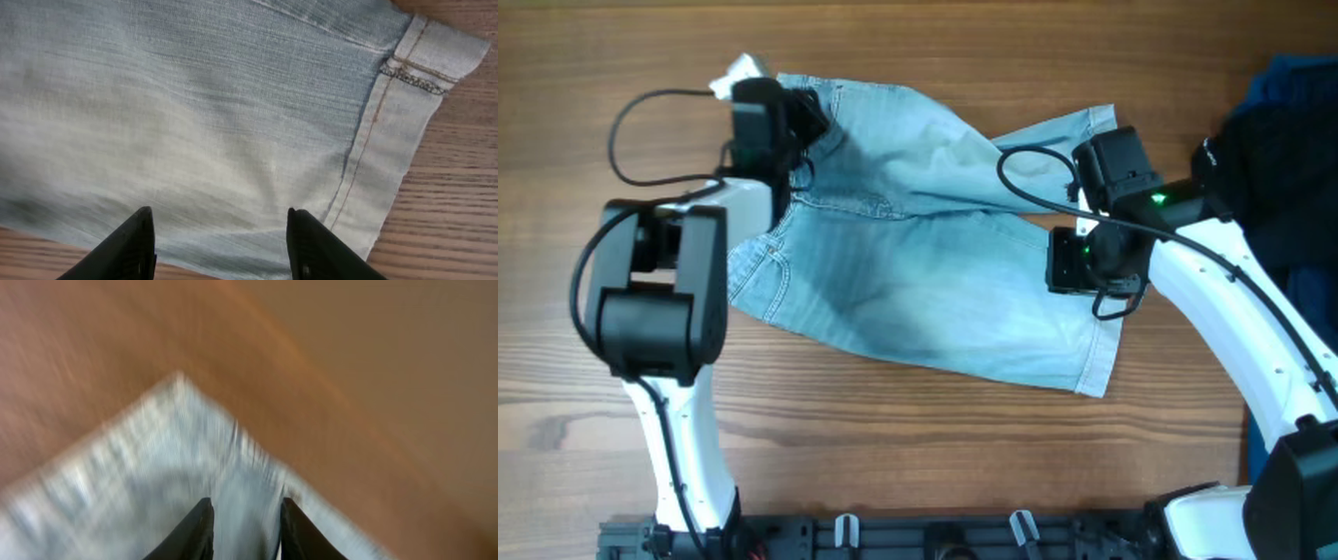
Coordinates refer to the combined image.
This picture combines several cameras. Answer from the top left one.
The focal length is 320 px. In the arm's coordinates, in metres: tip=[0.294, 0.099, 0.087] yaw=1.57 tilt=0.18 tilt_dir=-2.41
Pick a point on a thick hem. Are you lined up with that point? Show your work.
Thick hem: at (425, 55)
Spot straight below the gripper: (249, 117)
Error right in the picture ≈ 0.093 m
Error up in the picture ≈ 0.039 m
Picture right, in the arm's axes = (cos(yaw), sin(yaw)) = (cos(1.57), sin(1.57)) = (0.001, 1.000)
Picture up, in the arm's axes = (-sin(yaw), cos(yaw)) = (-1.000, 0.001)
Move = error right * picture right + error up * picture up = 0.093 * (0.001, 1.000) + 0.039 * (-1.000, 0.001) = (-0.039, 0.093) m
Target = tip + move = (0.294, 0.099) + (-0.039, 0.093) = (0.255, 0.192) m
Distance to move = sqrt((-0.039)^2 + 0.093^2) = 0.101 m
Lined up (within 0.02 m)? 0.101 >= 0.02, so no
